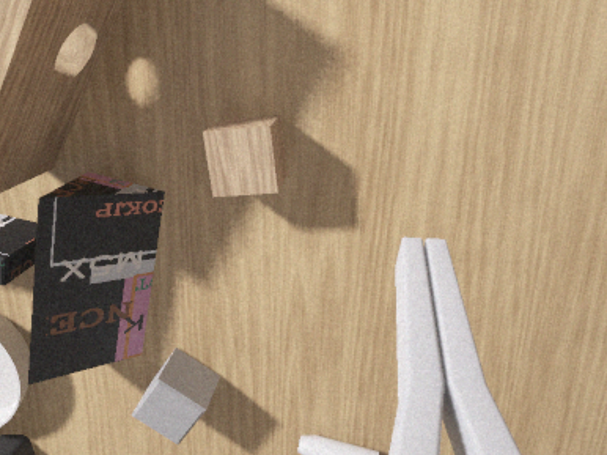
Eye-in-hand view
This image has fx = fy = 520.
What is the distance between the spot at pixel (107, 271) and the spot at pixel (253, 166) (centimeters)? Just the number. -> 8.9
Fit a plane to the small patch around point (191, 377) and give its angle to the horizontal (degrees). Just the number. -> 90
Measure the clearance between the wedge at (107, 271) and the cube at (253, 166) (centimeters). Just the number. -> 3.1
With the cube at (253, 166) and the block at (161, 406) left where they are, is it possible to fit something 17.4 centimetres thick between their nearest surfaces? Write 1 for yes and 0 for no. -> 0
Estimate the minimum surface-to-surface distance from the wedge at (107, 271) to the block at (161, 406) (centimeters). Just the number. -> 1.2
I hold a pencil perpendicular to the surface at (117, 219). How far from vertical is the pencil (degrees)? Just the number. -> 46
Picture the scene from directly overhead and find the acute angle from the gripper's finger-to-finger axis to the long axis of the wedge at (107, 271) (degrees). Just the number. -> 79
